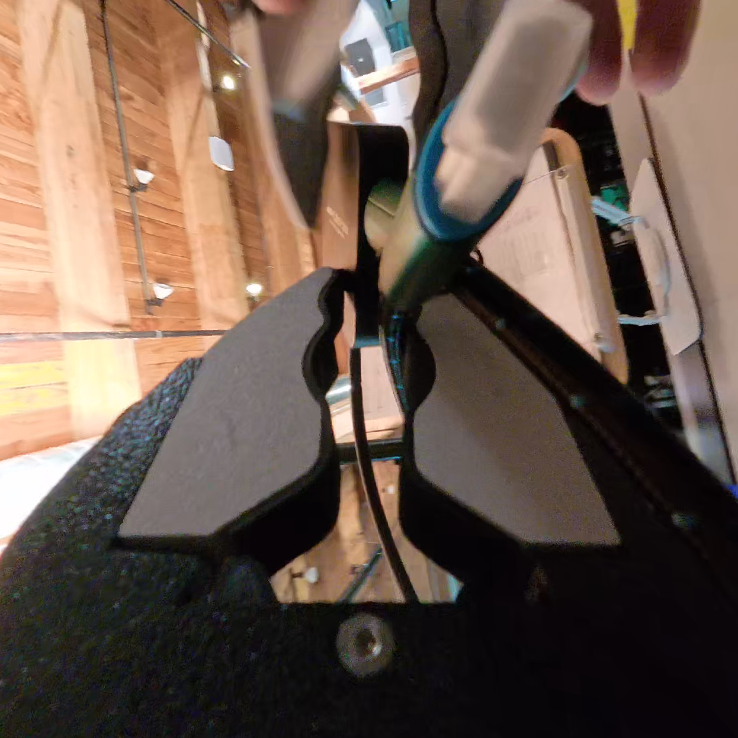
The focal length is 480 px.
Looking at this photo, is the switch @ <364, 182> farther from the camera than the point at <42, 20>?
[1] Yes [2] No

2

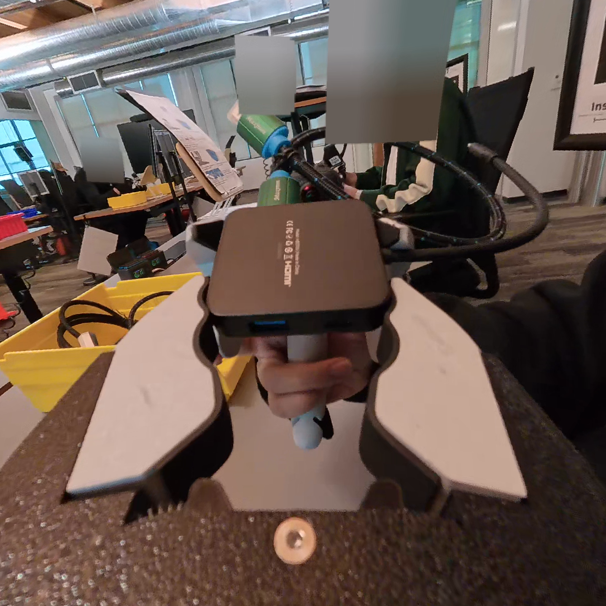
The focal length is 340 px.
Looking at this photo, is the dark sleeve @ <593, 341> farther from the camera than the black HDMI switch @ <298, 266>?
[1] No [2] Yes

2

